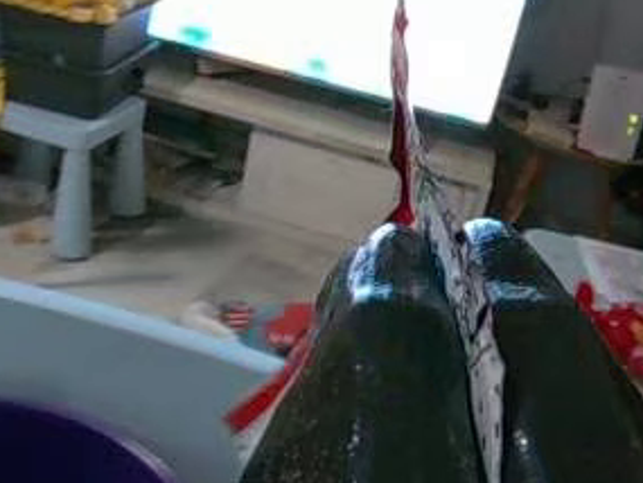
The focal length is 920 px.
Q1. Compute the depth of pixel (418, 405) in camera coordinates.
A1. 6.3 centimeters

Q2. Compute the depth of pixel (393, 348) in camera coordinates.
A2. 6.6 centimeters

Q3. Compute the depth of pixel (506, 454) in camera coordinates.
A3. 6.3 centimeters

